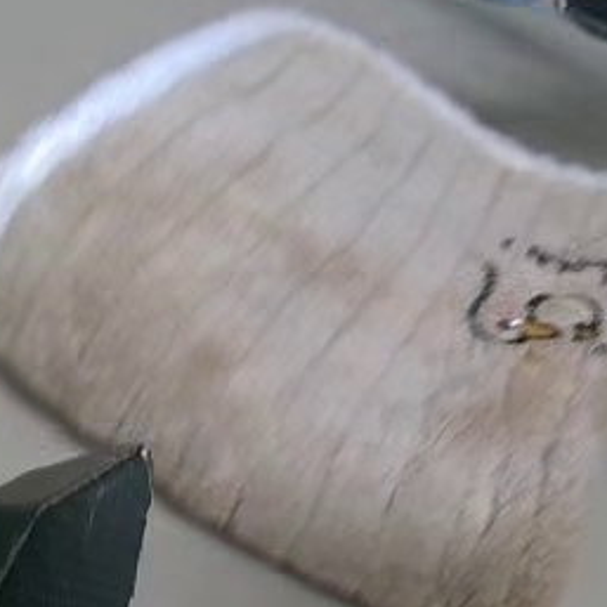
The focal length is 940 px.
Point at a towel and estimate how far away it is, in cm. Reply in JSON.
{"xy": [310, 327], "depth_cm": 17.6}
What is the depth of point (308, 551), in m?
0.161
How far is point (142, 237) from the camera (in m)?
0.176
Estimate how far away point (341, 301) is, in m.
0.183
